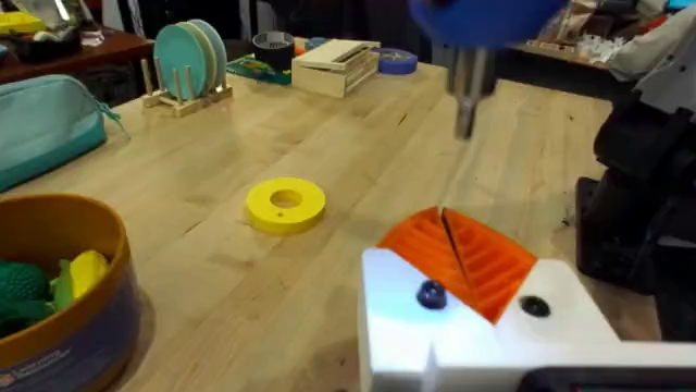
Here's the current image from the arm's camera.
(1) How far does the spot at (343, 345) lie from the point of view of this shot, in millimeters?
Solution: I'd estimate 319 millimetres.
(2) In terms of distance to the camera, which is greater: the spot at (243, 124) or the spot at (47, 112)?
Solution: The spot at (243, 124) is further.
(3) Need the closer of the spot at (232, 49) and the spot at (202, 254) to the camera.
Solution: Going with the spot at (202, 254).
